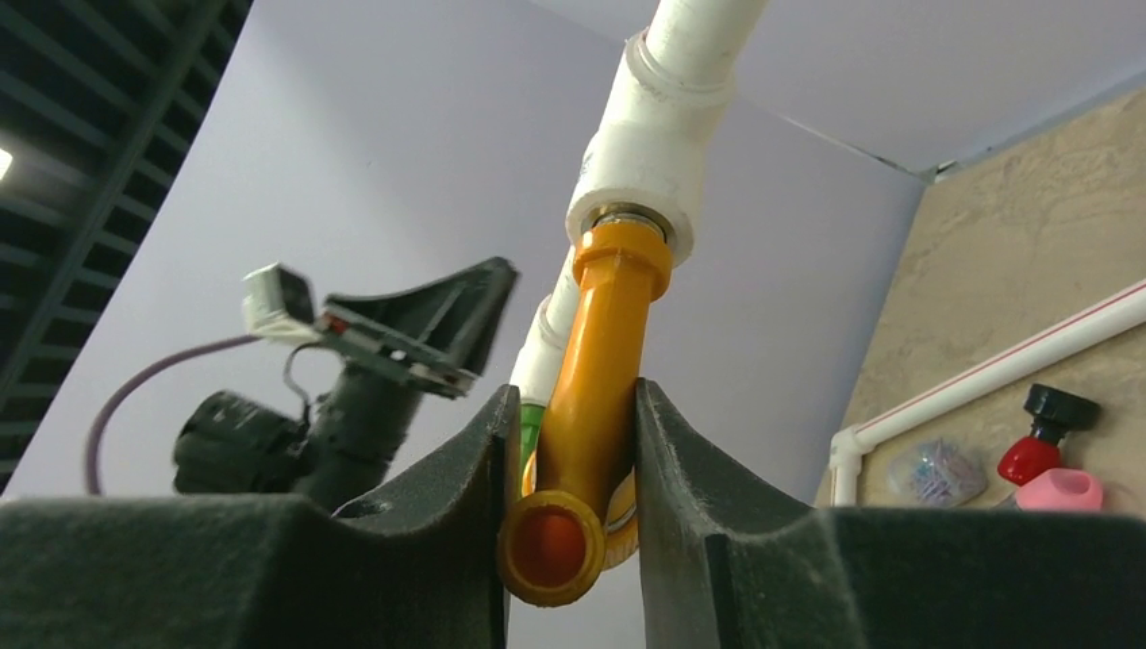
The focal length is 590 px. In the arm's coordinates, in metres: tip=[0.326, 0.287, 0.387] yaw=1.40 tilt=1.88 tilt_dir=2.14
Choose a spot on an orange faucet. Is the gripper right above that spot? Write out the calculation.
Orange faucet: pixel (595, 380)
Spot straight below the gripper: right of the image
Offset right in the image ~ 0.006 m (measured parallel to the ground, though from here the point appears left of the landing spot)
Offset up in the image ~ -0.013 m
Image right, in the arm's axes = (cos(yaw), sin(yaw)) = (cos(1.40), sin(1.40)) = (0.170, 0.985)
Image up, in the arm's axes = (-sin(yaw), cos(yaw)) = (-0.985, 0.170)
Move = offset right * image right + offset up * image up = 0.006 * (0.170, 0.985) + (-0.013) * (-0.985, 0.170) = (0.014, 0.004) m
Target = tip + move = (0.326, 0.287) + (0.014, 0.004) = (0.340, 0.291) m
Length of the move = sqrt(0.014**2 + 0.004**2) = 0.015 m
Lined up (within 0.02 m)? 0.015 < 0.02, so yes
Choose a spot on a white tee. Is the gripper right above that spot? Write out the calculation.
White tee: pixel (649, 149)
Spot straight below the gripper: right of the image
Offset right in the image ~ 0.072 m (measured parallel to the ground, though from here the point appears left of the landing spot)
Offset up in the image ~ 0.028 m
Image right, in the arm's axes = (cos(yaw), sin(yaw)) = (cos(1.40), sin(1.40)) = (0.170, 0.985)
Image up, in the arm's axes = (-sin(yaw), cos(yaw)) = (-0.985, 0.170)
Move = offset right * image right + offset up * image up = 0.072 * (0.170, 0.985) + 0.028 * (-0.985, 0.170) = (-0.015, 0.076) m
Target = tip + move = (0.326, 0.287) + (-0.015, 0.076) = (0.311, 0.363) m
Length of the move = sqrt((-0.015)**2 + 0.076**2) = 0.077 m
Lined up (within 0.02 m)? 0.077 >= 0.02, so no
